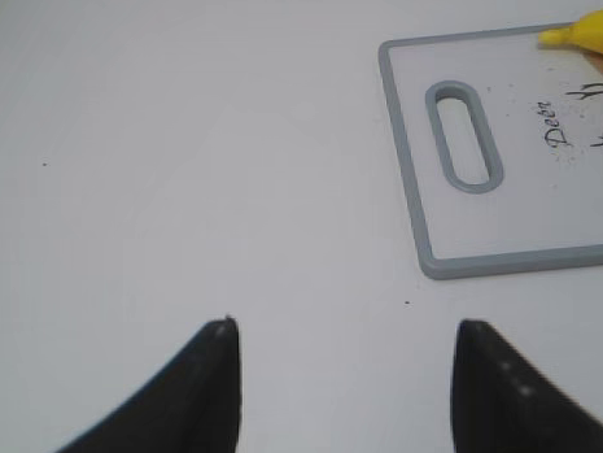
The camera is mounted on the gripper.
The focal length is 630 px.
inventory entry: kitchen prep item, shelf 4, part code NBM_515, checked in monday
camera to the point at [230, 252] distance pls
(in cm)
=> 41.2cm.
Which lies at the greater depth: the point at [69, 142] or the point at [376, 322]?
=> The point at [69, 142].
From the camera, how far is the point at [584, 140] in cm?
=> 43.1cm.
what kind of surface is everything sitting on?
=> it's all on a plain, smooth white surface.
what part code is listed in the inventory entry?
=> the part code is NBM_515.
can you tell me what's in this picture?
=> a white tabletop with a white, grey-edged board that has a handle slot and some dark writing, part of a yellow object at the top right, and two dark gripper fingers at the bottom.
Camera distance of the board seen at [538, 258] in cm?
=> 37.8cm.
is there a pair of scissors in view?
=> no, there aren't any scissors in view.
